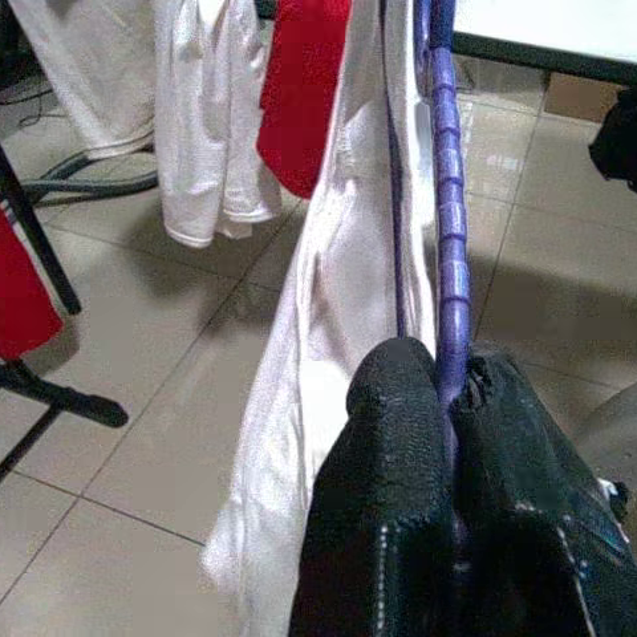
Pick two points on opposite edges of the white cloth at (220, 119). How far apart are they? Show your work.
Real size ≈ 11.8 cm
Opposite edges: (156, 126), (260, 115)
Apparent size = √((260 - 156)² + (126 - 115)²) = 105 px
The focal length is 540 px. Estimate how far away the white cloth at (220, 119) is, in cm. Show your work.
Depth = focal length × real size / apparent size = 540 × 11.8 / 105 = 60.7 cm
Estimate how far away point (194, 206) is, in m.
0.662
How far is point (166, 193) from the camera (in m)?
0.663
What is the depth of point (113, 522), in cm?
85.4
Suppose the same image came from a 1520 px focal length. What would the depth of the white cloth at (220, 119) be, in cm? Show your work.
Depth = focal length × real size / apparent size = 1520 × 11.8 / 105 = 170.8 cm
